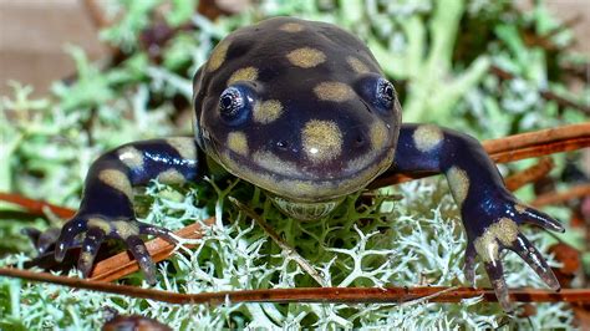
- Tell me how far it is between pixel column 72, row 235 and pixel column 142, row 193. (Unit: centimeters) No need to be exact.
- 2 centimetres.
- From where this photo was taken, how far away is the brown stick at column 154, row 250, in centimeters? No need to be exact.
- 18 centimetres.
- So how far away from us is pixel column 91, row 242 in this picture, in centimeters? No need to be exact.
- 18 centimetres.
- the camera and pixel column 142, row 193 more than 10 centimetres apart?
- Yes.
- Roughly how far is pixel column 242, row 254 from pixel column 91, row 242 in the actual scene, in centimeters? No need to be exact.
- 2 centimetres.
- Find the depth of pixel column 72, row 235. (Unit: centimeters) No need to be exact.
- 18 centimetres.
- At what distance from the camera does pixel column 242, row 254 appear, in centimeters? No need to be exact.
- 18 centimetres.
